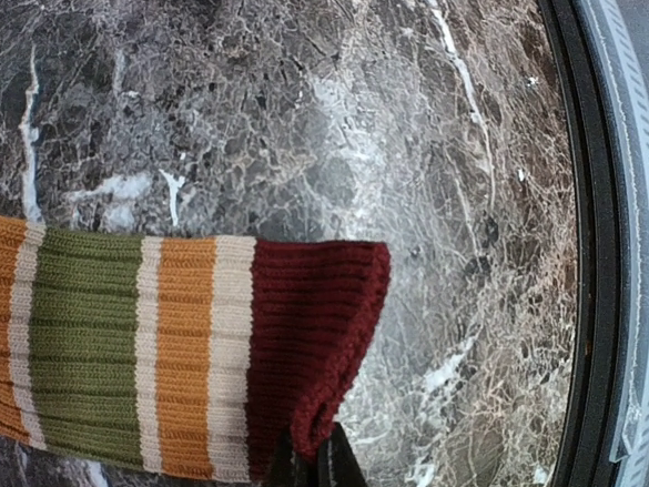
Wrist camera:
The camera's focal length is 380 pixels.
By my estimate, the surface at (195, 162) is 110 millimetres from the camera.
Straight-line distance, the surface at (161, 327) to the surface at (196, 208): 37 millimetres.
The estimated depth of the surface at (560, 146) from the camera is 163 millimetres.
